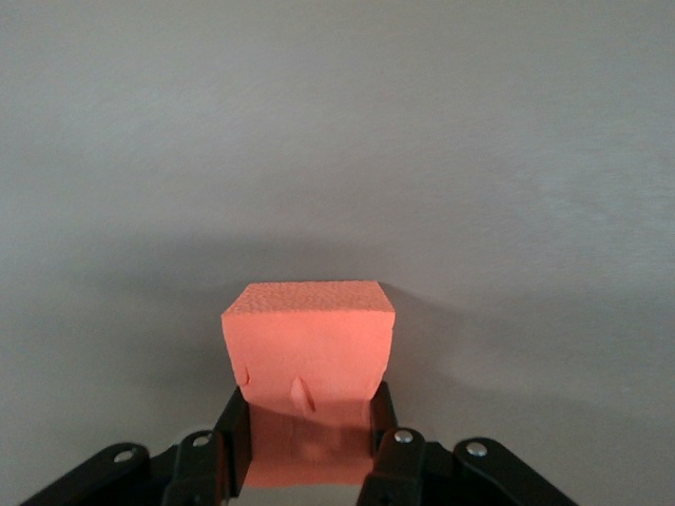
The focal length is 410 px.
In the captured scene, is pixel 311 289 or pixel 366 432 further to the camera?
pixel 311 289

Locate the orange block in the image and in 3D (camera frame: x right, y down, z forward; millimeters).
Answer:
[309,364], at (-10, 37, 138)

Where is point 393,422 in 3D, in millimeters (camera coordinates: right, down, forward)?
(17, 53, 128)

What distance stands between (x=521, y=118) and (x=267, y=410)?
0.484ft

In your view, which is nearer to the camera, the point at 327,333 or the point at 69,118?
the point at 327,333

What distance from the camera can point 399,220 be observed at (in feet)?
0.572

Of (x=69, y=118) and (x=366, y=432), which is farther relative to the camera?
(x=69, y=118)

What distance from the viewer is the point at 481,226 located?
0.554 feet

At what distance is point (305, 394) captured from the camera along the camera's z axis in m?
0.139

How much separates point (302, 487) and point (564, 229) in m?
0.158

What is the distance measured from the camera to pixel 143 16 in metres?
0.189

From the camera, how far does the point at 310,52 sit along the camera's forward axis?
17.4cm

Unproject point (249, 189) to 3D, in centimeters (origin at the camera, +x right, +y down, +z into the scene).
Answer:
(-4.0, -2.9, 18.1)

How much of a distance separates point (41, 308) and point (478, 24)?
240mm

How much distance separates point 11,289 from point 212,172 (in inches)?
4.86

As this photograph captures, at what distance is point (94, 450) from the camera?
201mm

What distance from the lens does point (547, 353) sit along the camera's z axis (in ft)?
0.543

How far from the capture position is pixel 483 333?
0.560ft
